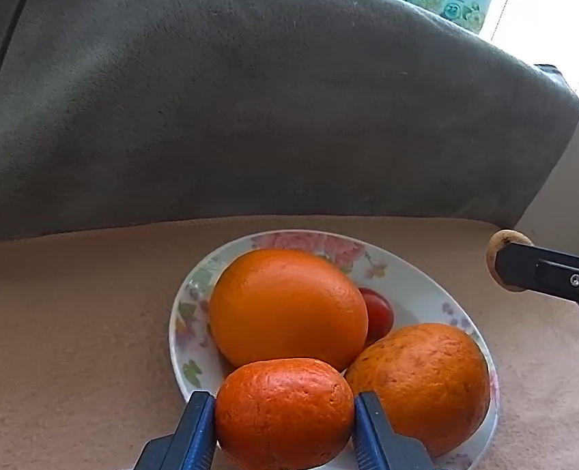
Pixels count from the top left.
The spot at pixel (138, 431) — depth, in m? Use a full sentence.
The spot at pixel (138, 431) lies at roughly 0.163 m from the camera.

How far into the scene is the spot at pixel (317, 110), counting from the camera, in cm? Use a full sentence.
The camera sees the spot at pixel (317, 110) at a depth of 26.0 cm.

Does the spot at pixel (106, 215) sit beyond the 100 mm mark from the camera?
yep

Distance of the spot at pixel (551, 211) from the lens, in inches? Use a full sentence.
Looking through the camera, the spot at pixel (551, 211) is about 19.6 in away.

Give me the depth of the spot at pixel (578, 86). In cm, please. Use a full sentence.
Looking through the camera, the spot at pixel (578, 86) is about 148.6 cm away.

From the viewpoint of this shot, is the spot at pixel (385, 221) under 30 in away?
yep

